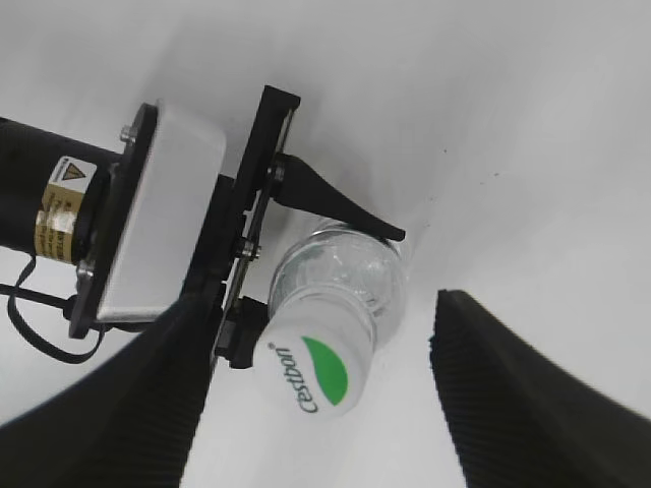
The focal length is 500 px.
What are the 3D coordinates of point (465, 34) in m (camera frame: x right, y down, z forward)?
(0.082, -0.114, 0.298)

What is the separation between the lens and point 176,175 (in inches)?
6.17

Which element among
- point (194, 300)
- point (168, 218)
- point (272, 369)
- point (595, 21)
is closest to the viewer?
point (194, 300)

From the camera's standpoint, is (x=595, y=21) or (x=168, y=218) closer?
(x=168, y=218)

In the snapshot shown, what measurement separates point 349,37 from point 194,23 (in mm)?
98

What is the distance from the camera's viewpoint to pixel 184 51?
317 mm

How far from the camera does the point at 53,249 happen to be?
0.215 meters

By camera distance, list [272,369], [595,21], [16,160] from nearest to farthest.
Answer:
[272,369], [16,160], [595,21]

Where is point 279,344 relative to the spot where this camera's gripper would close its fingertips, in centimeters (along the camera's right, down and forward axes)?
(-1.2, 0.7, 1.3)

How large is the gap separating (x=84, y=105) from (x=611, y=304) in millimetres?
354

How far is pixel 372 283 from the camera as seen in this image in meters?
0.198

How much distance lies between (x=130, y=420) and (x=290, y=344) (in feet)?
0.201

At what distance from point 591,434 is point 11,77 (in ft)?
1.253

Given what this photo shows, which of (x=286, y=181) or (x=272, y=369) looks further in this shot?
(x=286, y=181)

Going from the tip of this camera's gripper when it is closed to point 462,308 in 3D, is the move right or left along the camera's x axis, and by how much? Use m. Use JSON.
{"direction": "right", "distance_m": 0.030}

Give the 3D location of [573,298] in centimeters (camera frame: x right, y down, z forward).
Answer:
(14.9, 4.5, 30.6)

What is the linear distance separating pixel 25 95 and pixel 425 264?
284mm

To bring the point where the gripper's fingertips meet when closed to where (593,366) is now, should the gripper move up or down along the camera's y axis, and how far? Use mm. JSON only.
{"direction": "down", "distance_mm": 61}

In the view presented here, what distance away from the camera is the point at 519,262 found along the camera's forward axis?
0.308m

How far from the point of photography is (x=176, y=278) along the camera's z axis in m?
0.162

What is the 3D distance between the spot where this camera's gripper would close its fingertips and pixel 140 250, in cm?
6.9

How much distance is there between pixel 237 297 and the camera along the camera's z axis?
0.252 metres

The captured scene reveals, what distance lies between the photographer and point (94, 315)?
15.7 centimetres

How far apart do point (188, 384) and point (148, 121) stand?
90 mm

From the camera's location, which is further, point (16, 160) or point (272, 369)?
point (16, 160)

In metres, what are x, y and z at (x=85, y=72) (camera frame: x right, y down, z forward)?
(-0.157, -0.099, 0.326)

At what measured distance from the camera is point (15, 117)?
1.097 feet
